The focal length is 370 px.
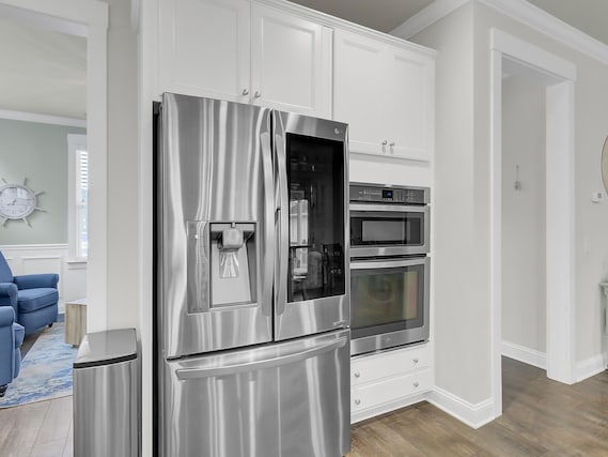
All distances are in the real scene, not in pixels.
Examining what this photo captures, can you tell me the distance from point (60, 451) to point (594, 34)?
4.76 metres

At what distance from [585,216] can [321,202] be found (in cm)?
257

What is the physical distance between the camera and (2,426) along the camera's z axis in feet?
7.98

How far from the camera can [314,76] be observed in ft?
6.80

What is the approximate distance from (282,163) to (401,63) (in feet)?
4.11

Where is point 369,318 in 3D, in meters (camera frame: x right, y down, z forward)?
(0.40, 0.55, 2.26)

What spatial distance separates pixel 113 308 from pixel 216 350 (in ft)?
2.93

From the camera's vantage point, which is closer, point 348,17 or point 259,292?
point 259,292

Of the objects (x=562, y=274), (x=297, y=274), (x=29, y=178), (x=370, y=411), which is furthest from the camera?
(x=29, y=178)

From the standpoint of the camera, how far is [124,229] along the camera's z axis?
2.20 m

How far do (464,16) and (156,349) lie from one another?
2.62 m

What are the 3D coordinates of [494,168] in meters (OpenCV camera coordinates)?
(1.24, -0.39, 2.36)

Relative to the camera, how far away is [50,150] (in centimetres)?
557

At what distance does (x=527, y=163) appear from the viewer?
11.1 feet

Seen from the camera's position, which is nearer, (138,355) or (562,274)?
(138,355)

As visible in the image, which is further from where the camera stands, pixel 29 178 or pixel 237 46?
pixel 29 178

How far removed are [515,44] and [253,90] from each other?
188 centimetres

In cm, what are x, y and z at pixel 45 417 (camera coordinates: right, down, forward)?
(-174, 127, 255)

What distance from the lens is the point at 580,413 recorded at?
242 centimetres

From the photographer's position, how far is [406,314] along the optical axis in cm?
240

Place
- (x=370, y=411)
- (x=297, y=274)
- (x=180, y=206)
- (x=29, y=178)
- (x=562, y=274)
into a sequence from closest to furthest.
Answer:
(x=180, y=206) < (x=297, y=274) < (x=370, y=411) < (x=562, y=274) < (x=29, y=178)

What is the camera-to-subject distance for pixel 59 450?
218 centimetres

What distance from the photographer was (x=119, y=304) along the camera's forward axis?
2171mm
